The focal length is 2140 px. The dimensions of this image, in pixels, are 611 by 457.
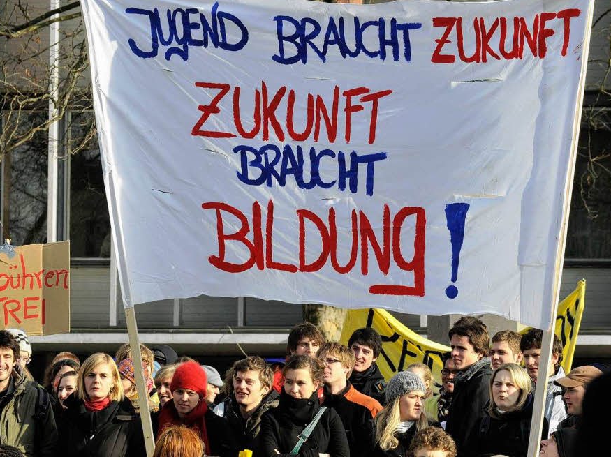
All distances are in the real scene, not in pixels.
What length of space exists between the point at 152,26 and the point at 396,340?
7.89m

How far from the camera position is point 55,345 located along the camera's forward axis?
26.2 metres

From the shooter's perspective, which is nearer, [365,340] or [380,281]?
[380,281]

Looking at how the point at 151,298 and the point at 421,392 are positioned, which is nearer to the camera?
the point at 151,298

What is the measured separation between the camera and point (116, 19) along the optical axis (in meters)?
10.6

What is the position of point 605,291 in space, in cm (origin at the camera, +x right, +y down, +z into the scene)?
(377, 79, 2690)

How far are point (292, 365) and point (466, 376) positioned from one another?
1.63 m

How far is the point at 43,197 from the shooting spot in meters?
27.6

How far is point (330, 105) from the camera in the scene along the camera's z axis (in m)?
10.6

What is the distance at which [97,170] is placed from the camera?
27.7m

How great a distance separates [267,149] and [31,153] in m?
17.5

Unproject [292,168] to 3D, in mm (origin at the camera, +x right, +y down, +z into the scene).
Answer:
(-61, -294, 10458)

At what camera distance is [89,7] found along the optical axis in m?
10.5

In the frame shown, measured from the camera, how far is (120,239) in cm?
1021

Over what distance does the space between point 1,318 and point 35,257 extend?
25.0 inches

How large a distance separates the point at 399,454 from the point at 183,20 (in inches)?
107

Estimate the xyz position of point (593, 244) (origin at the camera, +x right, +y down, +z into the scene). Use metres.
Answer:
(3.66, 0.20, 27.18)

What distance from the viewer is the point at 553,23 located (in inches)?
406

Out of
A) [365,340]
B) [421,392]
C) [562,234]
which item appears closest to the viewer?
[562,234]

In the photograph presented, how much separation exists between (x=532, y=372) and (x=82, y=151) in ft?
51.1

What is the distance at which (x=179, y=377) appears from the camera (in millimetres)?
11475

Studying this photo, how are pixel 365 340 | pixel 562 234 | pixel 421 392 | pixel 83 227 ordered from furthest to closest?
pixel 83 227, pixel 365 340, pixel 421 392, pixel 562 234
